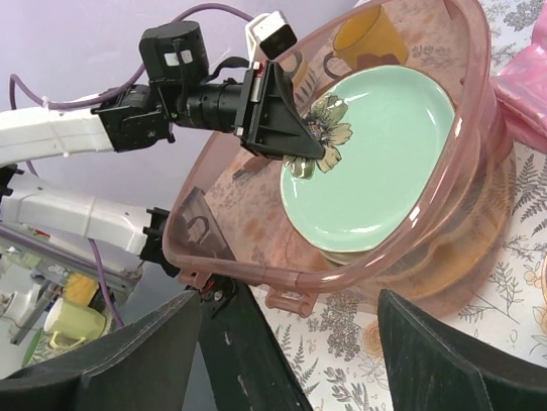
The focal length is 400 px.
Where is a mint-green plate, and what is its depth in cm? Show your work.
Pixel: (383, 121)
Edges: (319, 247), (403, 67)
Size in pixels = sqrt((403 - 319)**2 + (247 - 67)**2) = 199 px
Actual size ~ 19.6 cm
Distance = focal length * actual size / size in pixels = 400 * 19.6 / 199 = 39.4 cm
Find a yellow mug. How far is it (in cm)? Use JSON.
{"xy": [368, 40], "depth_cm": 46.9}
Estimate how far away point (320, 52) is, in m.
0.509
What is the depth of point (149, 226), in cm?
60.9
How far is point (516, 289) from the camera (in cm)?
34.0
